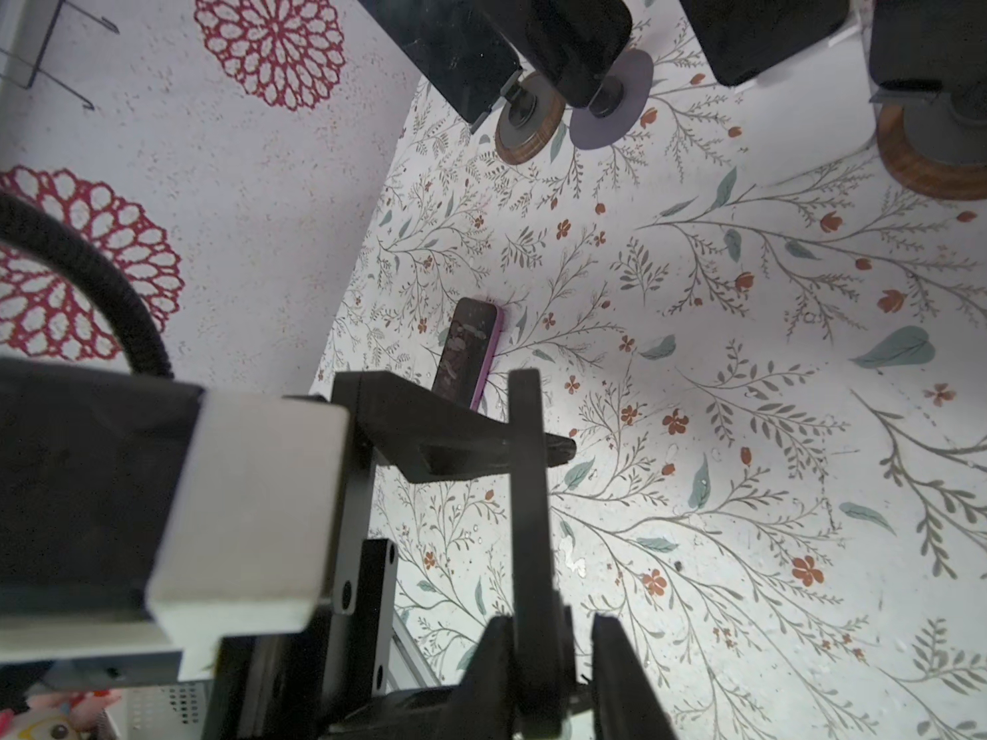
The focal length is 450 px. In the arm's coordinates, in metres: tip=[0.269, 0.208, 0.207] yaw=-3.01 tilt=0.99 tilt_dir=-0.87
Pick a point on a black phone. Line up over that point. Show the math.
Black phone: at (751, 34)
Spot straight below the gripper: (781, 580)
Error right in the image ≈ 0.041 m (measured in the arm's xy plane; from this camera angle, the point appears left of the landing spot)
Error up in the image ≈ 0.274 m
Image right, in the arm's axes = (cos(yaw), sin(yaw)) = (cos(-3.01), sin(-3.01)) = (-0.991, -0.131)
Image up, in the arm's axes = (-sin(yaw), cos(yaw)) = (0.131, -0.991)
Move = error right · image right + error up · image up = 0.041 · (-0.991, -0.131) + 0.274 · (0.131, -0.991) = (-0.005, -0.277) m
New position = tip + move = (0.269, 0.208) + (-0.005, -0.277) = (0.264, -0.069) m
Length of the move = √((-0.005)² + (-0.277)²) = 0.277 m
Lined up to begin with (within 0.02 m)? 0.277 ≥ 0.02, so no
